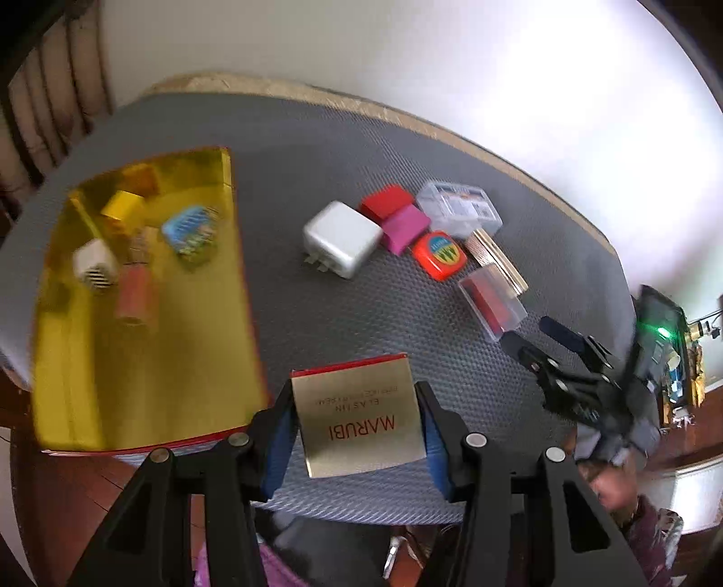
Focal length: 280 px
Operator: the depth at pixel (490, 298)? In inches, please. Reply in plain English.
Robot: The distance from the camera to pixel (490, 298) is 9.9 inches.
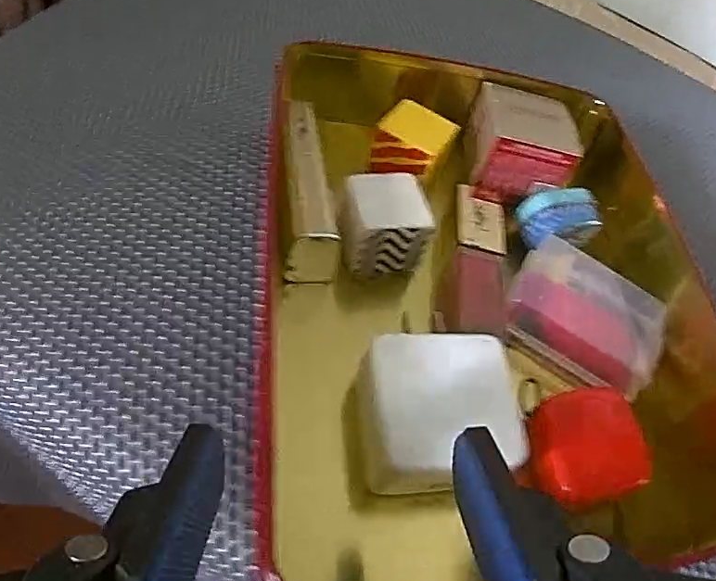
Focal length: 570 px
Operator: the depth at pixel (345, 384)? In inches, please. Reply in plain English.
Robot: The distance from the camera to pixel (345, 384) is 8.2 inches.
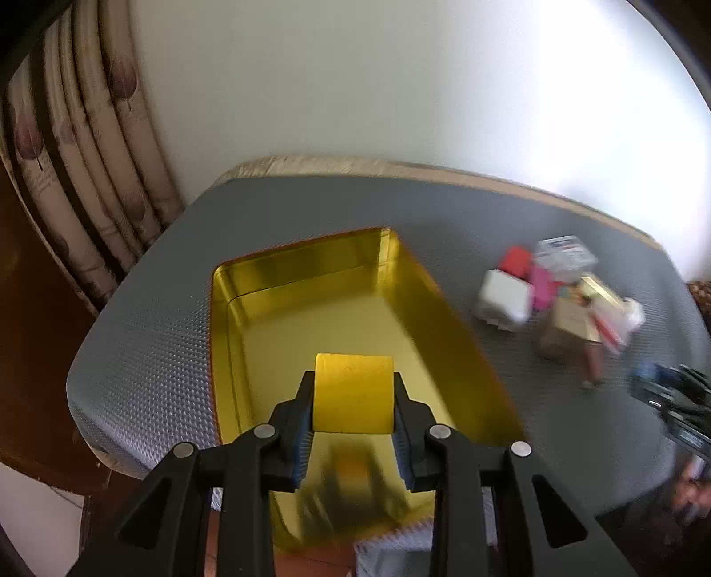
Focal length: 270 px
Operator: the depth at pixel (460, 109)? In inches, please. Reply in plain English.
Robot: The distance from the camera to pixel (460, 109) is 15.5 inches.
